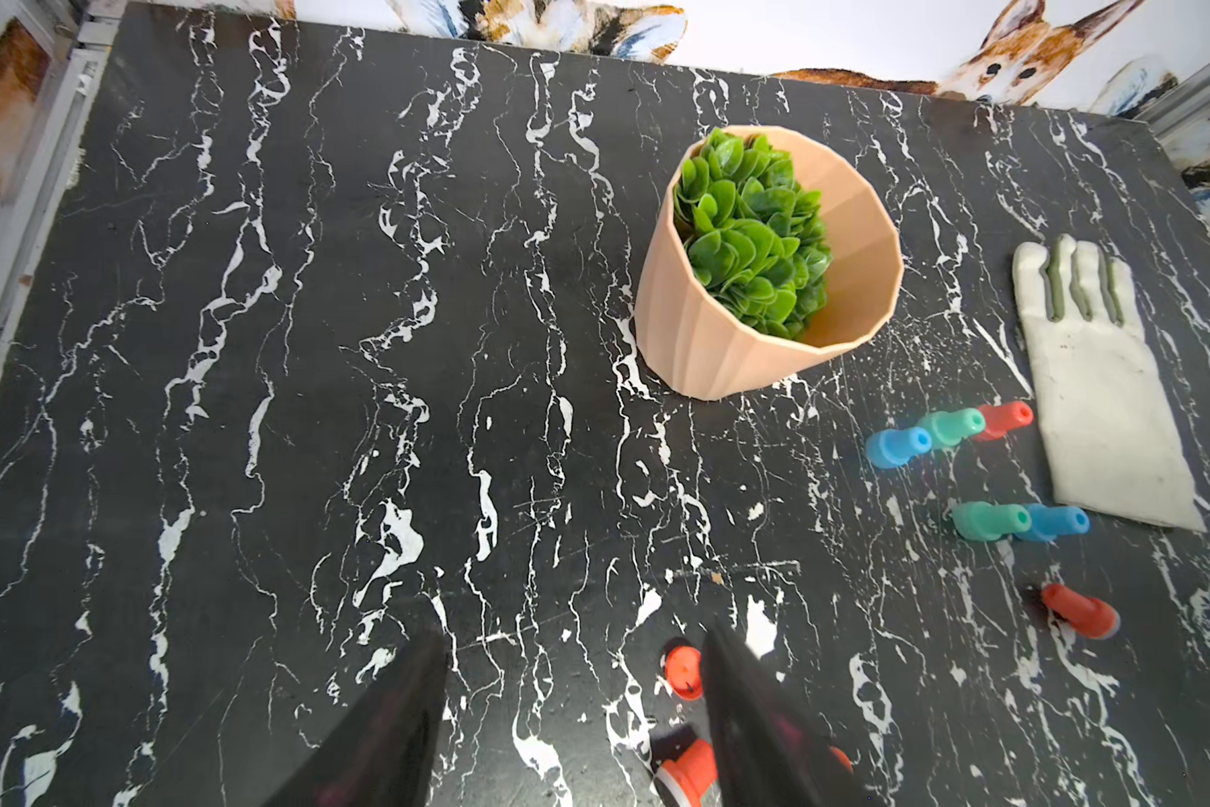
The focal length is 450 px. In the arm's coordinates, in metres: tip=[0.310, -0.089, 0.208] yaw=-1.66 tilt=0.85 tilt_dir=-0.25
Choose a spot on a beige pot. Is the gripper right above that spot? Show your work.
Beige pot: at (711, 357)
Where the gripper would land: (522, 605)
Error right in the image ~ 0.095 m
Error up in the image ~ 0.121 m
Image right, in the arm's axes = (cos(yaw), sin(yaw)) = (cos(-1.66), sin(-1.66)) = (-0.089, -0.996)
Image up, in the arm's axes = (-sin(yaw), cos(yaw)) = (0.996, -0.089)
Move = error right * image right + error up * image up = 0.095 * (-0.089, -0.996) + 0.121 * (0.996, -0.089) = (0.112, -0.105) m
New position = tip + move = (0.310, -0.089) + (0.112, -0.105) = (0.422, -0.194) m
Distance to move = sqrt(0.112**2 + (-0.105)**2) = 0.154 m
Lined up (within 0.02 m)? 0.154 >= 0.02, so no
